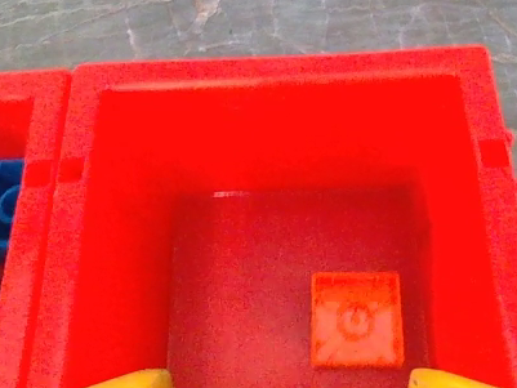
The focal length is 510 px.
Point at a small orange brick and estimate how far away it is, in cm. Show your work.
Pixel: (356, 317)
Edges: (357, 273), (357, 366)
Size in pixels = 366 − 273 = 93 px
Physical size ≈ 3.3 cm
Distance = focal length × physical size ÷ size in pixels = 510 × 3.3 ÷ 93 = 18.1 cm
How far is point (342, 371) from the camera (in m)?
0.184
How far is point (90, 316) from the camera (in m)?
0.129
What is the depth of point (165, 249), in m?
0.195
